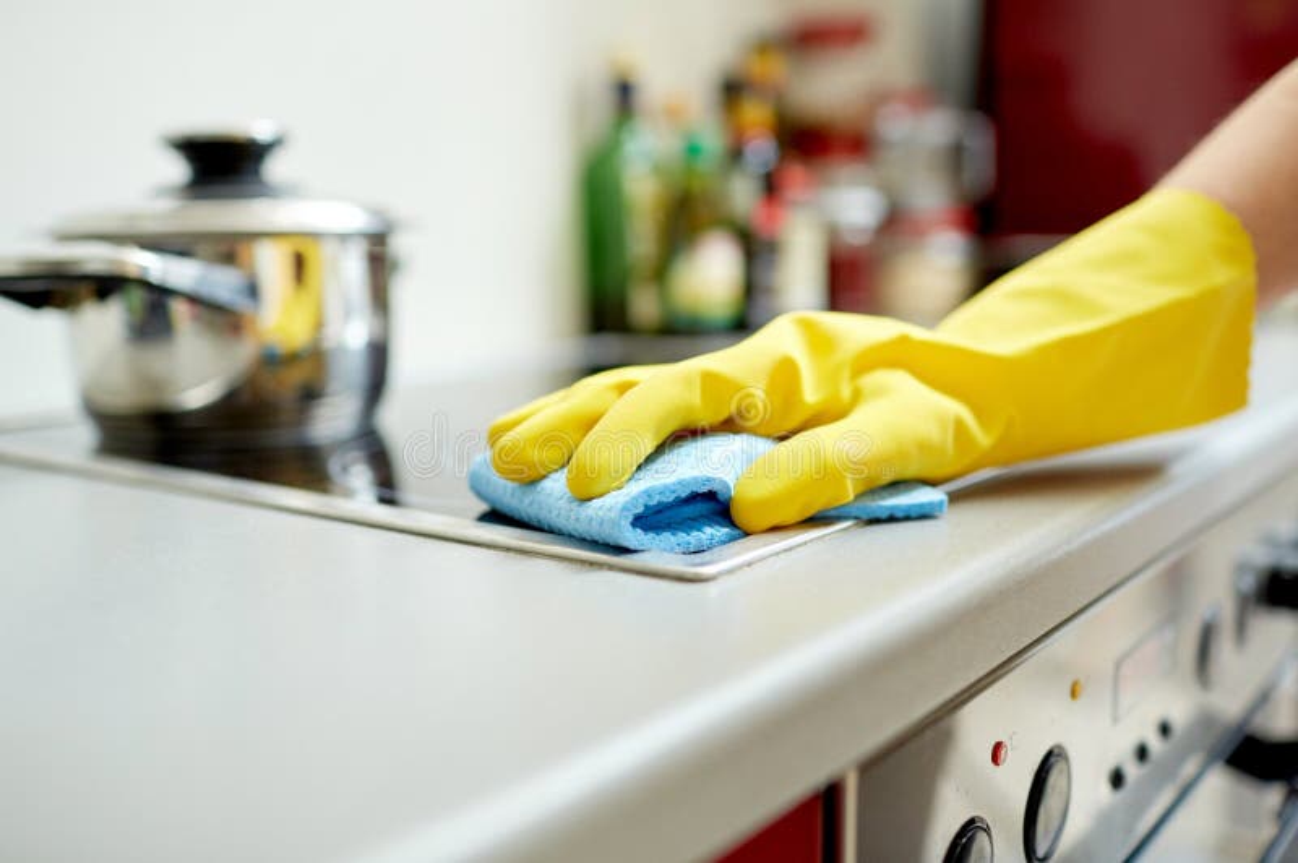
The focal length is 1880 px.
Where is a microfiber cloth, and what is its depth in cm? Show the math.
Location: (677, 498)
Edges: (482, 498), (943, 495)
Span in pixels = √((943 - 482)² + (498 - 495)²) = 461 px
Real span ≈ 17.9 cm
Distance = focal length × real span / span in pixels = 1880 × 17.9 / 461 = 73.0 cm
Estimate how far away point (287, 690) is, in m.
0.600
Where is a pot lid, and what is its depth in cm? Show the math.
Location: (226, 198)
Edges: (54, 227), (378, 211)
Span in pixels = √((378 - 54)² + (227 - 211)²) = 324 px
Real span ≈ 16.2 cm
Distance = focal length × real span / span in pixels = 1880 × 16.2 / 324 = 94.0 cm
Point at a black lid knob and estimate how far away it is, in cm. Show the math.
Location: (227, 159)
Edges: (190, 166), (283, 140)
Span in pixels = √((283 - 190)² + (166 - 140)²) = 97 px
Real span ≈ 4.9 cm
Distance = focal length × real span / span in pixels = 1880 × 4.9 / 97 = 95.0 cm
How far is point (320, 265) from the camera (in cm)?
94.3
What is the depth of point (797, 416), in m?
0.785
